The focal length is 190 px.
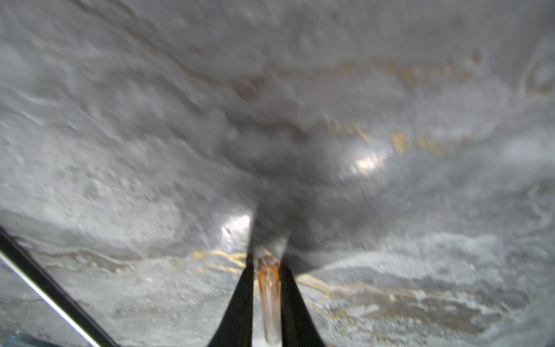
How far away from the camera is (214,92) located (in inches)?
2.48

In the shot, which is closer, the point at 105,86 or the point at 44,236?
the point at 105,86

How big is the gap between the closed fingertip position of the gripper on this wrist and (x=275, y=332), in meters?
0.040

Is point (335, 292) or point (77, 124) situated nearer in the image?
point (77, 124)

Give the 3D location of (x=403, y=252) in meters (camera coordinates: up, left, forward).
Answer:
(-0.033, -0.058, 0.083)

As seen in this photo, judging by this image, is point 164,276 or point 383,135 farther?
point 164,276

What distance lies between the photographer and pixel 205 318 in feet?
0.387

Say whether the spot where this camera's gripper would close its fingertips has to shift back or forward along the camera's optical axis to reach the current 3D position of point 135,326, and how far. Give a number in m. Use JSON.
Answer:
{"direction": "forward", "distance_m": 0.034}

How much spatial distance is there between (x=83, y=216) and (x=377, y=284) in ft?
0.467

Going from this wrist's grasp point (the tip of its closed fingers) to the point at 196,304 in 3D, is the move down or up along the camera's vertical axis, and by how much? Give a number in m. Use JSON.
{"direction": "down", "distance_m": 0.022}

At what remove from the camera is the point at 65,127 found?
0.240ft

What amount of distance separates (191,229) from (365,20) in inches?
3.74

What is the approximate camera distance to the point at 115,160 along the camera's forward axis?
77 mm

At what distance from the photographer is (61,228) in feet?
0.315

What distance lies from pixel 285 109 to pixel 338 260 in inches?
2.68

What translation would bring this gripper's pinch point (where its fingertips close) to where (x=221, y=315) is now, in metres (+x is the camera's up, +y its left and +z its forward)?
(-0.030, 0.029, 0.020)

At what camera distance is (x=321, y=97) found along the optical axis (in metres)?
0.061

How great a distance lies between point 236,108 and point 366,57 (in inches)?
1.62

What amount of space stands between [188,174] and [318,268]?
0.071 metres

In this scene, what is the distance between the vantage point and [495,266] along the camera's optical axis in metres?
0.082

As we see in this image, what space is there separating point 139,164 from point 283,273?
0.241ft

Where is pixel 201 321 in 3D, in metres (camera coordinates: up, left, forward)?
(-0.088, 0.042, 0.120)

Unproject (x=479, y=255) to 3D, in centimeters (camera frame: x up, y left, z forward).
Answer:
(-3.3, -8.8, 8.0)

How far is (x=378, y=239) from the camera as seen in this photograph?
0.082 m

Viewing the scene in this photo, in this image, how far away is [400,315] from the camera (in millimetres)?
101
